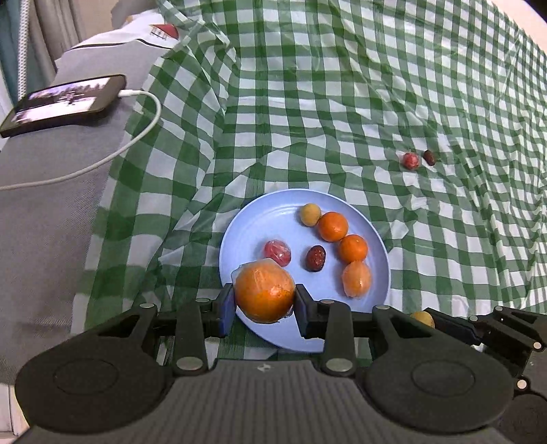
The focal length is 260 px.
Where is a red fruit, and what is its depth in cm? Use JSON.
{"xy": [411, 161], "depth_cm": 39.5}
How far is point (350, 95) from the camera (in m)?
0.466
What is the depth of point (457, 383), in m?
0.039
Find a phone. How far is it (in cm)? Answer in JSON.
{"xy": [82, 100], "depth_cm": 17.9}
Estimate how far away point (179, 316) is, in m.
0.090
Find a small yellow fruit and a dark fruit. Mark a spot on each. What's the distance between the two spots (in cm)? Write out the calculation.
Small yellow fruit: at (310, 213), depth ≈ 31.0 cm
Dark fruit: at (316, 256), depth ≈ 28.2 cm
Difference across the image ≈ 5.0 cm
Depth difference = 31.0 - 28.2 = 2.8 cm
Total distance = √(difference across the image² + depth difference²) = √(5.0² + 2.8²) = 5.7 cm
